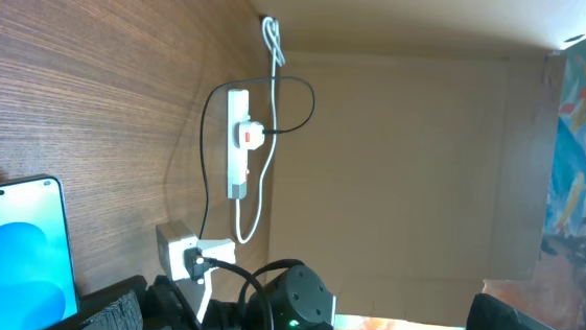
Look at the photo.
How far are the pincers' tips from the phone (cm)? Answer in a sentence.
=> Measured at the fingertips, my distance to the phone is 23.5 cm.
